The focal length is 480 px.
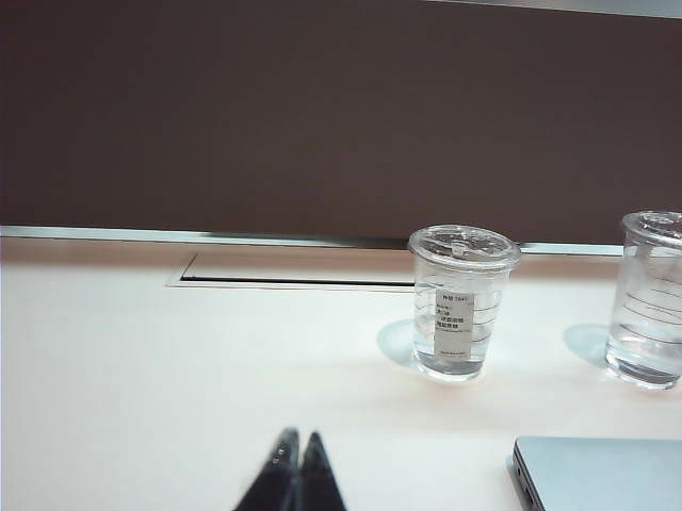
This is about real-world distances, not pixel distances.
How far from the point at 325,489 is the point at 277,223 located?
2.155 feet

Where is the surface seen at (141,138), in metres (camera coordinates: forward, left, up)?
(0.662, 0.284, 0.161)

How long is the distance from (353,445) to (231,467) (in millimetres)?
88

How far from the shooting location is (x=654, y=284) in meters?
0.412

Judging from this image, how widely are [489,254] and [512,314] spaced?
21.1 centimetres

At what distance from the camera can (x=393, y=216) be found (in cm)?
72.7

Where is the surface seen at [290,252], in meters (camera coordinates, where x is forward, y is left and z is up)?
(0.727, 0.090, 0.006)

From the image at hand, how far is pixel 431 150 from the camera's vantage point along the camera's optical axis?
2.247 ft

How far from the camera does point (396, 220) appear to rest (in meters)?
0.730

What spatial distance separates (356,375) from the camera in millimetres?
443

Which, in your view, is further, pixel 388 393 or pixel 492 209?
pixel 492 209

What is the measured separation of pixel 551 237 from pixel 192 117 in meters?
0.556

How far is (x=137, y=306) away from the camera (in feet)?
1.784

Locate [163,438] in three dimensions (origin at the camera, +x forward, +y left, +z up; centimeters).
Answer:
(35.7, 13.7, -13.3)

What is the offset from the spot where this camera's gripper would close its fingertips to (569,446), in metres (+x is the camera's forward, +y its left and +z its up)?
(0.248, -0.164, -0.096)

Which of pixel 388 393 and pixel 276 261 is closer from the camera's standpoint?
pixel 388 393

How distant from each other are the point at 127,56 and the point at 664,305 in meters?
0.657

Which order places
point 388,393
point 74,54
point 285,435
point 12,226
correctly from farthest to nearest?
point 12,226, point 74,54, point 388,393, point 285,435

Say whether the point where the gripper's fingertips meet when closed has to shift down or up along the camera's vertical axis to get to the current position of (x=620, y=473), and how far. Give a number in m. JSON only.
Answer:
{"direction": "down", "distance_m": 0.105}

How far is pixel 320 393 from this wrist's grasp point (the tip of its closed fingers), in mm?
332

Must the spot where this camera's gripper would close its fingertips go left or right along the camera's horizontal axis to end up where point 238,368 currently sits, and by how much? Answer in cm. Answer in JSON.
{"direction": "left", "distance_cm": 9.3}

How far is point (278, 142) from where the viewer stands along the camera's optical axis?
0.671 metres

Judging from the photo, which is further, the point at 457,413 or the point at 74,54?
the point at 74,54

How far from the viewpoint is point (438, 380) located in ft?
1.458

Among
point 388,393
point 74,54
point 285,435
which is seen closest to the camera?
point 285,435

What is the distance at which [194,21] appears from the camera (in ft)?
1.983

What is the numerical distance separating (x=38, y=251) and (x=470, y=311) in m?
0.597
